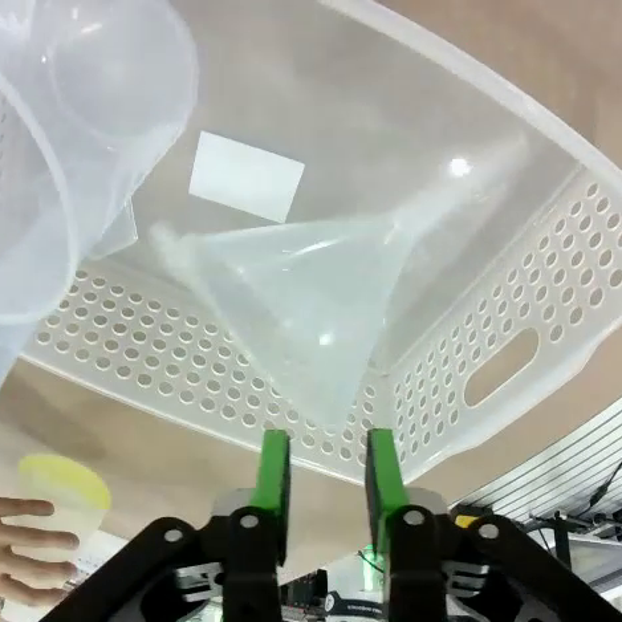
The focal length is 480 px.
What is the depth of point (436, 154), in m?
0.203
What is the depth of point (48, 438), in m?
0.452
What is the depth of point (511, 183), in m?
0.207
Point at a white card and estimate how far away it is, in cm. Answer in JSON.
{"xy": [244, 175], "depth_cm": 22.2}
